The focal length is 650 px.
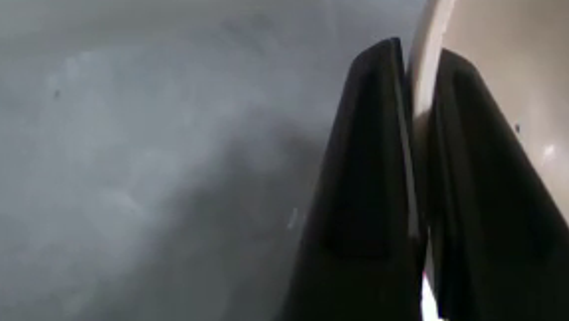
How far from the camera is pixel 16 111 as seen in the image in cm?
71.7

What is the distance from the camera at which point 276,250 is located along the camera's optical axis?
73.7 centimetres

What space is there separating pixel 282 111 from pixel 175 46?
0.137 metres

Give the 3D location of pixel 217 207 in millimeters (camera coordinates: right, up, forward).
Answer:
(-71, -49, 730)

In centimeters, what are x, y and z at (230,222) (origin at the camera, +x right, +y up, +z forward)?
(-5.7, -6.6, 73.1)

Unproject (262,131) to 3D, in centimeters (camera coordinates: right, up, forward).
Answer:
(-2.3, 3.3, 73.1)

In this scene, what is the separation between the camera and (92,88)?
0.721 metres

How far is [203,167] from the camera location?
28.68 inches

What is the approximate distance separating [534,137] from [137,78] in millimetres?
611

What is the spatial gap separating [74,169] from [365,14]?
1.177 feet

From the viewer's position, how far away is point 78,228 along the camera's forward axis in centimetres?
72.3

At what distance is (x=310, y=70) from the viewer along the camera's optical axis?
28.83 inches

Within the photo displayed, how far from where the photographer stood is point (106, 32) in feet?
1.881

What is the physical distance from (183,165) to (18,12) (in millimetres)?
290

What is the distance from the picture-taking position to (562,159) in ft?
0.534

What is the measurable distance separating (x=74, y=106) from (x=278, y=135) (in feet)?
0.716

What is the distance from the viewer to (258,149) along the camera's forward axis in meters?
0.731

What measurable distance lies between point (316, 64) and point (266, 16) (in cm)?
7.8
